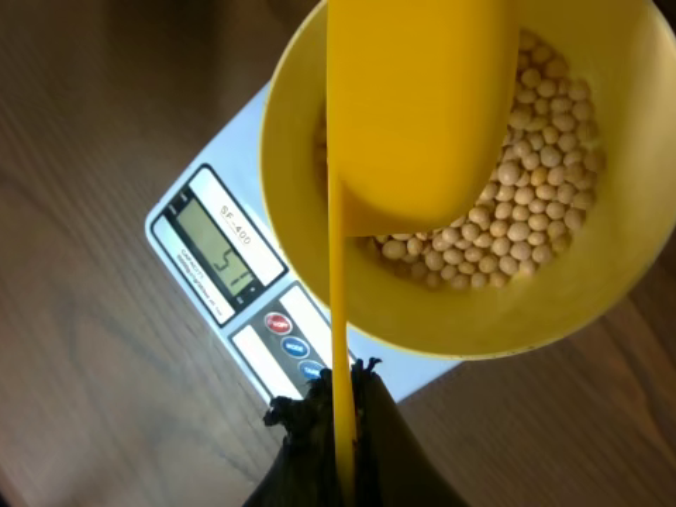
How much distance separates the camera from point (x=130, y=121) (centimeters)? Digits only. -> 25.5
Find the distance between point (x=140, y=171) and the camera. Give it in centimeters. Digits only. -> 25.8
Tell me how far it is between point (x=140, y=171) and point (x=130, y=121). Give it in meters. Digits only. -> 0.028
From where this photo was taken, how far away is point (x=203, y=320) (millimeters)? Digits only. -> 261
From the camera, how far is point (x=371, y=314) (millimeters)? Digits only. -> 151
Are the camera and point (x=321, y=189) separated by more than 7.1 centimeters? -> Yes
